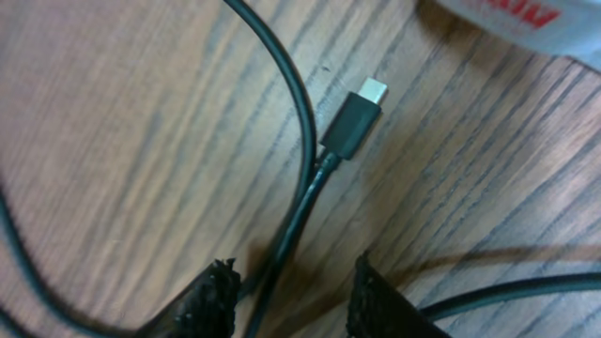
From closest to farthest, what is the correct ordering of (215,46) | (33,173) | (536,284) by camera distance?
(536,284) < (215,46) < (33,173)

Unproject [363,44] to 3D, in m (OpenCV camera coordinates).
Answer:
(0.022, -0.042, 0.103)

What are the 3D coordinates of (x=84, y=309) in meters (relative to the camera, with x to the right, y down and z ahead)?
(-0.099, 0.066, 0.139)

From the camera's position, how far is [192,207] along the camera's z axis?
0.123 metres

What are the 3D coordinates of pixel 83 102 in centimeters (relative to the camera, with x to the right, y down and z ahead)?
(-9.4, -2.8, 13.2)

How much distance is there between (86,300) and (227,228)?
0.081 m

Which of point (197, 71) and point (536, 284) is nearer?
point (536, 284)

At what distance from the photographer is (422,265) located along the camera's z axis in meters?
0.103

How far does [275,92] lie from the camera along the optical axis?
0.366 feet

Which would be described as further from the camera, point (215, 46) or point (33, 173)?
point (33, 173)

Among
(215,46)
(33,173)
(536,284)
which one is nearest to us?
(536,284)

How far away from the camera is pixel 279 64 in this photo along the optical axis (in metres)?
0.109

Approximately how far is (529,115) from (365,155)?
0.051m

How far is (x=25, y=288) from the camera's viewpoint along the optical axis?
0.147 metres

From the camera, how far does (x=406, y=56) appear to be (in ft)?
0.328

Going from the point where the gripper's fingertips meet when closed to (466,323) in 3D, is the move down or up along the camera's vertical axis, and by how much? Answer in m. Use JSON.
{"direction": "down", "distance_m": 0.017}

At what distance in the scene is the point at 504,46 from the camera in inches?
3.66

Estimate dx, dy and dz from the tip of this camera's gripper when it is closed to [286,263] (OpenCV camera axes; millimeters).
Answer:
(-4, 1, 20)

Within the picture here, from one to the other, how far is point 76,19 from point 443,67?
0.491 feet

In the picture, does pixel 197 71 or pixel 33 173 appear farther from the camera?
pixel 33 173

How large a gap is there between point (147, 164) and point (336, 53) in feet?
0.287

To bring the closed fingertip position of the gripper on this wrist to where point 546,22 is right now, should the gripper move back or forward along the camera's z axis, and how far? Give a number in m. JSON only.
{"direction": "back", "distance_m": 0.036}

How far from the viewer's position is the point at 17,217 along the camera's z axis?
0.145m

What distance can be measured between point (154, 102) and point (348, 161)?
8.2cm

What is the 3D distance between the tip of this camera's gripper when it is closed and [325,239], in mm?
21

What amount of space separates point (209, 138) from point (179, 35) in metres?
0.043

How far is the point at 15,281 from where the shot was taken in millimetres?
148
